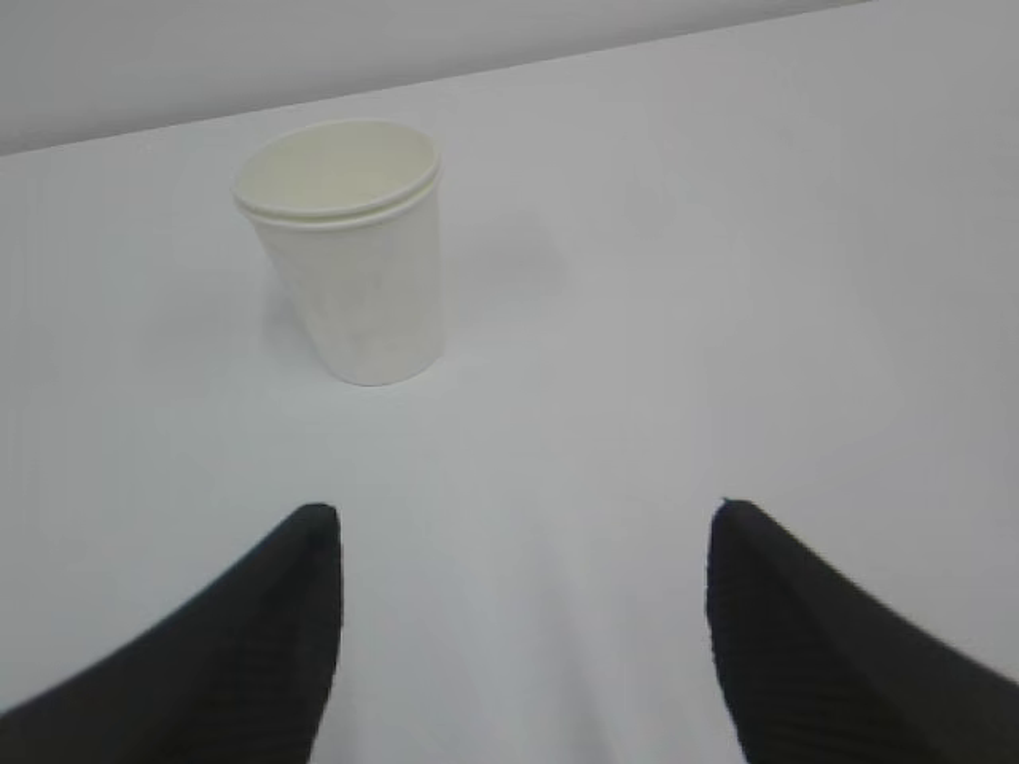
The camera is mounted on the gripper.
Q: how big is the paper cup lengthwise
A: Roughly 10.1 centimetres.
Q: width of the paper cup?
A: Roughly 6.3 centimetres.
